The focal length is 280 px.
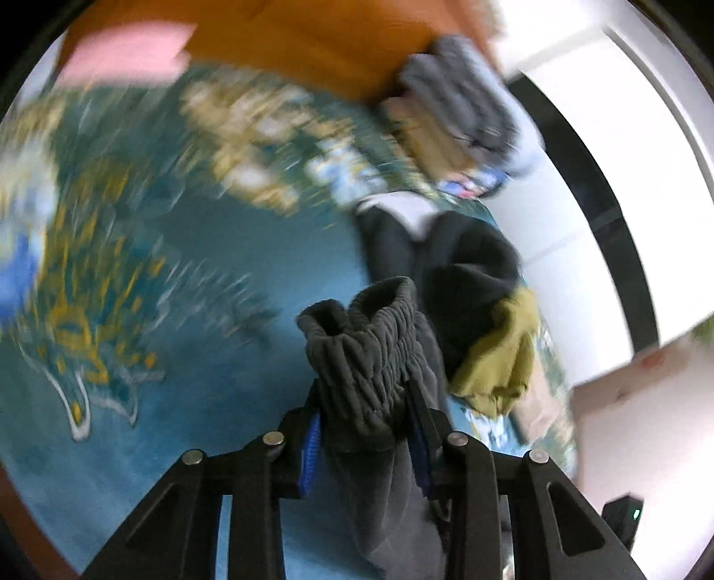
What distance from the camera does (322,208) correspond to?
36.4 cm

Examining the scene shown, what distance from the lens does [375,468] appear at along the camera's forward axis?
0.365 feet

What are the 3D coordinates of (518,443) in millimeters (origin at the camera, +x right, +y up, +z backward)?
(359, -297, -499)

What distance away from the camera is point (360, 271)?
35.9 centimetres

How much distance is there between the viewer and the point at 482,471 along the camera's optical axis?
5.9 centimetres

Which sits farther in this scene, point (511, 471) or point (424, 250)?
point (424, 250)

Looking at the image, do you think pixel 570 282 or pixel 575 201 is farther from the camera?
pixel 570 282

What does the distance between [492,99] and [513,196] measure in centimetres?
110.9

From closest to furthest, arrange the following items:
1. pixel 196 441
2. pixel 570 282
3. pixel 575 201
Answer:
1. pixel 196 441
2. pixel 575 201
3. pixel 570 282

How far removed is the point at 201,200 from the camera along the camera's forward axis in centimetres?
22.7

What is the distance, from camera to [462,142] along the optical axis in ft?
2.17

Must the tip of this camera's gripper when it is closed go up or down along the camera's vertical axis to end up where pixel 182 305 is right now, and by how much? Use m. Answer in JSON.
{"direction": "up", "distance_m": 0.041}

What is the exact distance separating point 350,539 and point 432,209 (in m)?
0.50

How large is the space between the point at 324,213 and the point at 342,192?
8.7 centimetres

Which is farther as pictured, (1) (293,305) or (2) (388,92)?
(2) (388,92)

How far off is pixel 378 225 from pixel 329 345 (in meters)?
0.32

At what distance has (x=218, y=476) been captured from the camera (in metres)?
0.06

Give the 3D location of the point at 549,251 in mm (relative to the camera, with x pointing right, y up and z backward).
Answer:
(1229, 404, -1452)

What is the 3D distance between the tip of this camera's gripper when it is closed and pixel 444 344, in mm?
274

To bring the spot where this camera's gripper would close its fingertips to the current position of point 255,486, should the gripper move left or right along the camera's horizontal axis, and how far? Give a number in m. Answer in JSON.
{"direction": "left", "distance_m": 0.027}

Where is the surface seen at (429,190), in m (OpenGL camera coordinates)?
(0.208, 0.380, -0.765)

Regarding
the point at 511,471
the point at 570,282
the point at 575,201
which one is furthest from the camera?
the point at 570,282

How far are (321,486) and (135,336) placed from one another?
7.30 inches

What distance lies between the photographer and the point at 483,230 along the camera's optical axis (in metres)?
0.42

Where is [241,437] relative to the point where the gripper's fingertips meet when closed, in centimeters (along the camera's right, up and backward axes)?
(-8.8, -5.6, -4.1)

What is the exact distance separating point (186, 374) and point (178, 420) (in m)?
0.03

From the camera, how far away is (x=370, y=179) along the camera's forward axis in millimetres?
517
